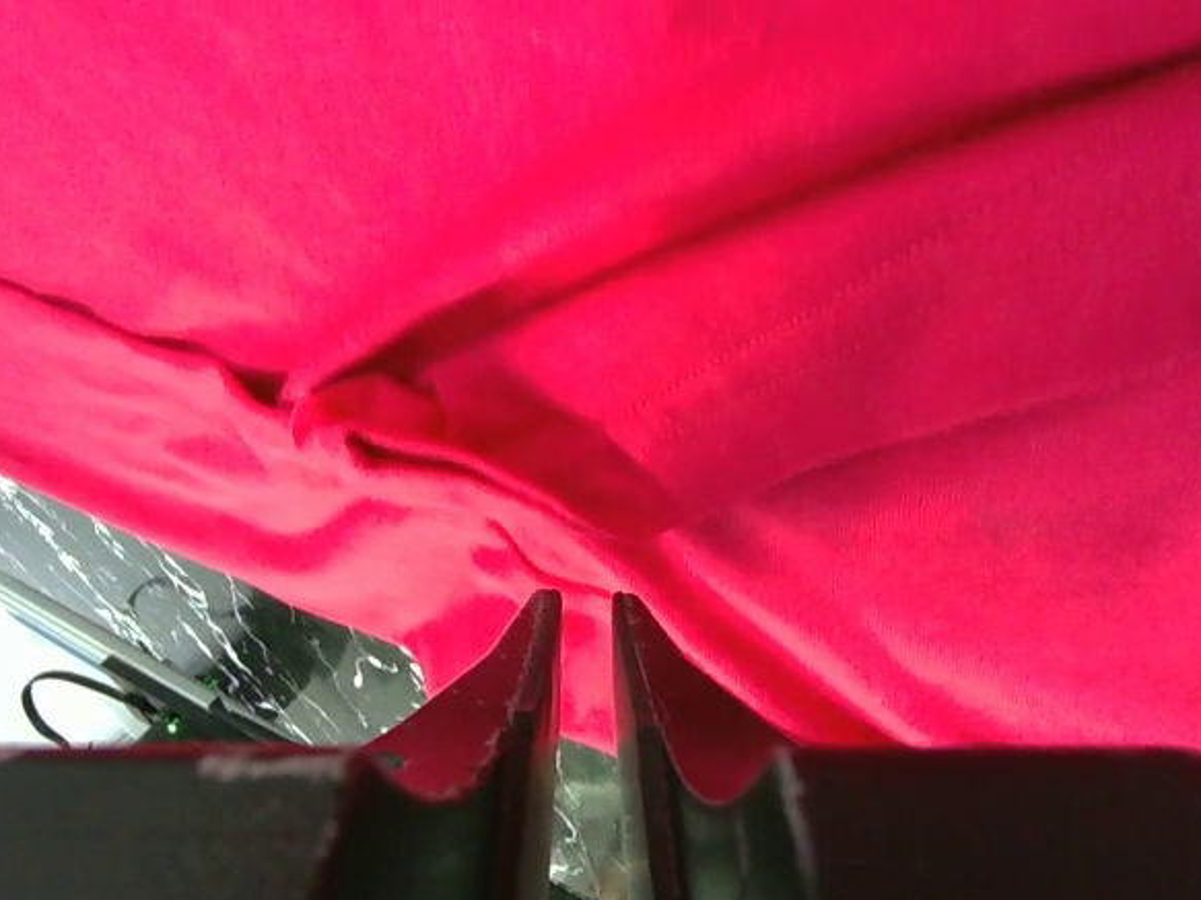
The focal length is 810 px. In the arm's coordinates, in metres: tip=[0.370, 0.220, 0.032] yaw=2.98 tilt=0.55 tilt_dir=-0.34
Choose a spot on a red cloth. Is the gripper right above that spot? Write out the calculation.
Red cloth: pixel (806, 324)
Going straight down, the gripper lands at: (619, 561)
Offset right in the picture ≈ 0.025 m
Offset up in the picture ≈ 0.059 m
Picture right, in the arm's axes = (cos(yaw), sin(yaw)) = (cos(2.98), sin(2.98)) = (-0.987, 0.161)
Picture up, in the arm's axes = (-sin(yaw), cos(yaw)) = (-0.161, -0.987)
Move = offset right × picture right + offset up × picture up = 0.025 × (-0.987, 0.161) + 0.059 × (-0.161, -0.987) = (-0.034, -0.054) m
Goal = tip + move = (0.370, 0.220) + (-0.034, -0.054) = (0.336, 0.166) m
Distance to move = √((-0.034)² + (-0.054)²) = 0.064 m
Lined up (within 0.02 m)? 0.064 ≥ 0.02, so no
